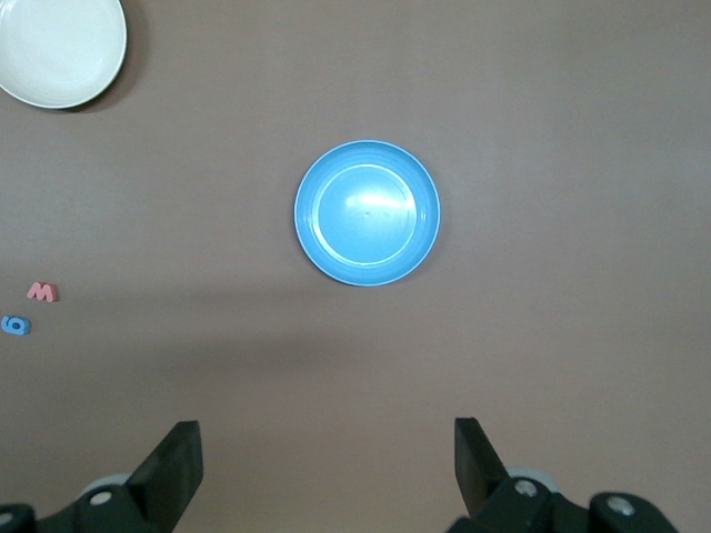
depth reading for the point at x=667, y=57 - 23 inches.
camera-to-point at x=686, y=284 distance - 24 inches.
depth reading for the point at x=524, y=92 - 23 inches.
sensor-to-point at x=413, y=450 distance - 25 inches.
depth to the point at x=334, y=233 - 24 inches.
